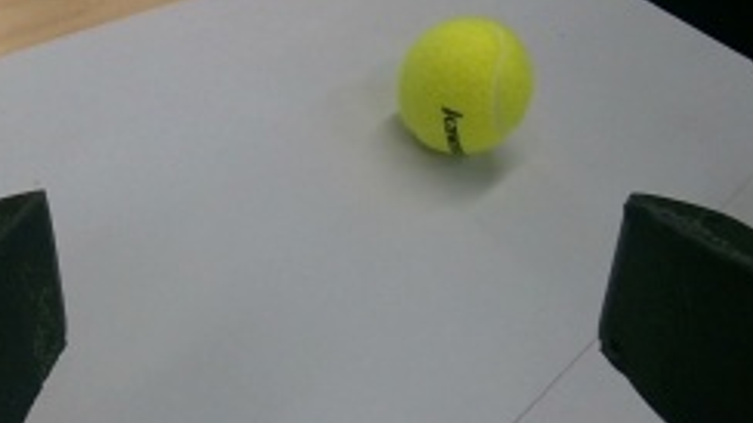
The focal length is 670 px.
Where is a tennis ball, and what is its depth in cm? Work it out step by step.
Pixel: (464, 72)
Edges: (399, 86), (532, 86)
Size in the image = 532 − 399 = 133 px
True size ≈ 6.3 cm
Distance from the camera = focal length × true size ÷ size in the image = 670 × 6.3 ÷ 133 = 31.7 cm
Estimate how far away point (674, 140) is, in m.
0.401
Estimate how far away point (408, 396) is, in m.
0.259
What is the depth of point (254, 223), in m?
0.301
